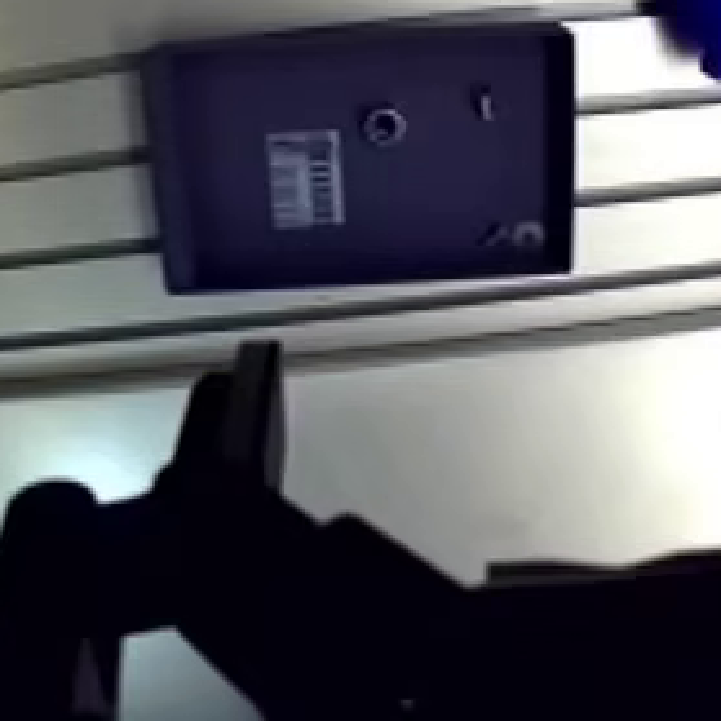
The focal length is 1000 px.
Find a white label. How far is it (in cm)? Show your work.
Position in the image: (306, 182)
Opposite edges: (302, 134), (309, 226)
Span in the image = √((309 - 302)² + (226 - 134)²) = 92 px
Physical span ≈ 4.9 cm
Distance = focal length × physical span / span in the image = 1000 × 4.9 / 92 = 53.3 cm
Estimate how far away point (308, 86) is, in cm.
49.3
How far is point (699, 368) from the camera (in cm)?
54.4
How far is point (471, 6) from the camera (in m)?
0.484
